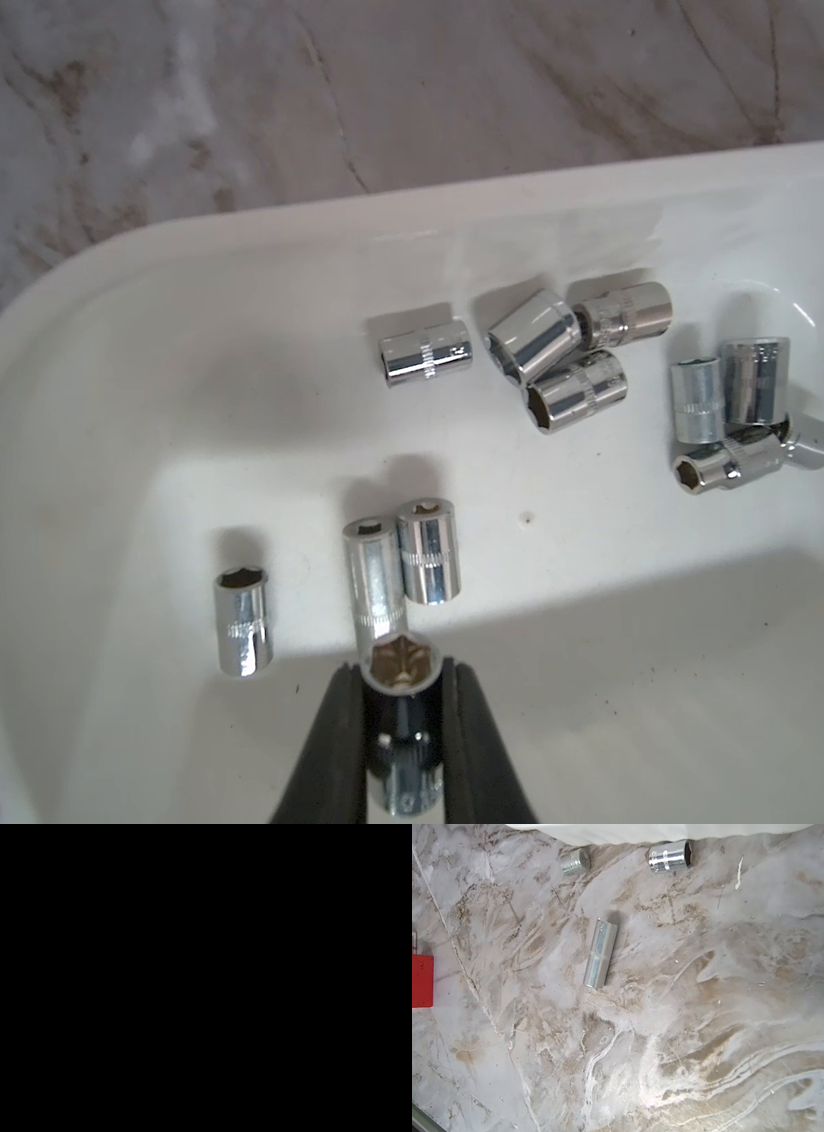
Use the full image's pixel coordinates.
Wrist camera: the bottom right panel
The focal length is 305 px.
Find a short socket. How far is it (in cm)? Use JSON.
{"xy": [574, 861], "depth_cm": 24.1}
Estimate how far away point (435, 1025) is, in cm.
37.5
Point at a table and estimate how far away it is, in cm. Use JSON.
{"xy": [727, 1051], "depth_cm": 20.4}
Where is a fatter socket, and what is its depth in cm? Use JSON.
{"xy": [669, 856], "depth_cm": 20.3}
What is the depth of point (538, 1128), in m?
0.297
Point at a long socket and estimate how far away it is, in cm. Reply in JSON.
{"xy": [601, 954], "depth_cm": 23.4}
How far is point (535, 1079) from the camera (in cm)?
29.5
